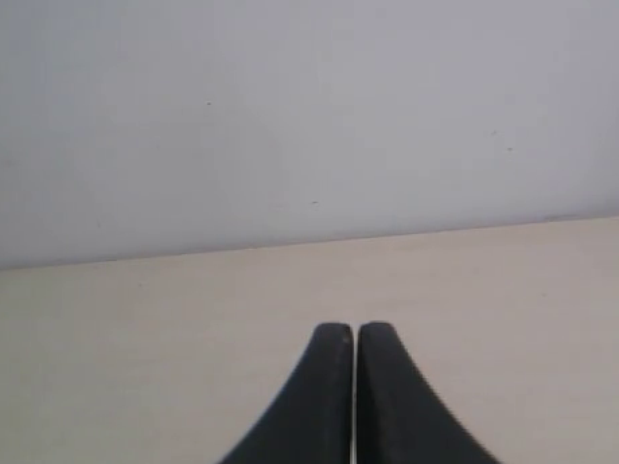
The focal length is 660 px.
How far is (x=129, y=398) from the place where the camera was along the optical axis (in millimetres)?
522

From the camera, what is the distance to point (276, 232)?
727 millimetres

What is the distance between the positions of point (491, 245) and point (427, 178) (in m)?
0.10

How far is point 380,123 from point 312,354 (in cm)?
56.7

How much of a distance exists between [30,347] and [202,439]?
233 mm

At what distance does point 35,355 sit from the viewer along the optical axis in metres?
0.60

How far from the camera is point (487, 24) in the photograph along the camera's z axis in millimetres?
591

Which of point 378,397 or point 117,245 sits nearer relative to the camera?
point 378,397

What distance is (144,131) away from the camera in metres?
0.69

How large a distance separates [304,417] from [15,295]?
27.59 inches

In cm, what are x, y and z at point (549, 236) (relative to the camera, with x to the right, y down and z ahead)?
(23.3, 0.4, 63.5)

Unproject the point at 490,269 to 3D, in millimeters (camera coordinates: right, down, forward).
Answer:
(164, 34, 597)

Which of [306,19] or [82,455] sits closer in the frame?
[82,455]

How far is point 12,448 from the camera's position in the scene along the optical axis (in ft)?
1.62

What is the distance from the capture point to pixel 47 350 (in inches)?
23.85

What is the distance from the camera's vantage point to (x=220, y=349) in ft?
1.84

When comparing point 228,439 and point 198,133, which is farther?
point 198,133
